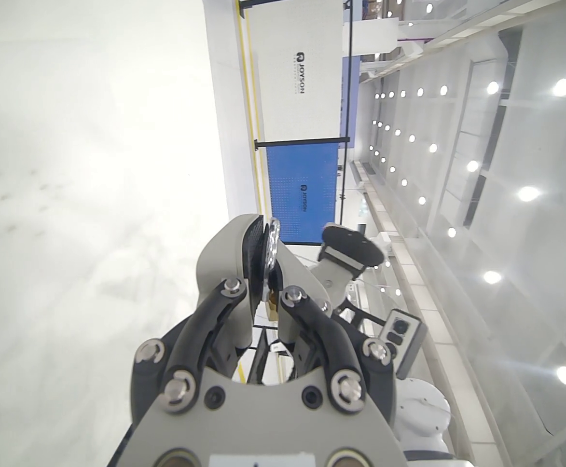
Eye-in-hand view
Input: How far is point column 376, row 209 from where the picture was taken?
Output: About 1071.0 centimeters.
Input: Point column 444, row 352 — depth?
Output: About 724.9 centimeters.
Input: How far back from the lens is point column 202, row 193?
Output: About 47.7 centimeters.
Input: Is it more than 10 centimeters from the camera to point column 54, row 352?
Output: Yes.
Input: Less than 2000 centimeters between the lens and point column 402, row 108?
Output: Yes.
